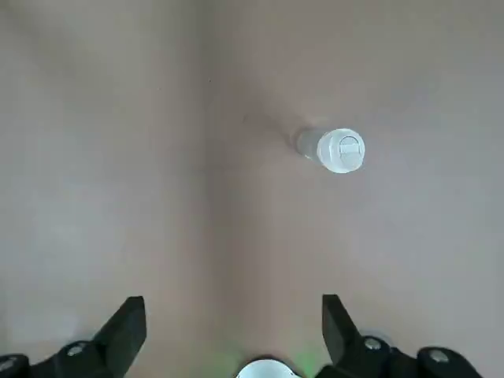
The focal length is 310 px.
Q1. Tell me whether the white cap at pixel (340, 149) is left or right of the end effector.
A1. right

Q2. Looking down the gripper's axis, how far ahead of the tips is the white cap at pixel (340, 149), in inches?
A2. 9.4 inches

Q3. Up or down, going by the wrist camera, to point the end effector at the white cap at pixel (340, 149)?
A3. up

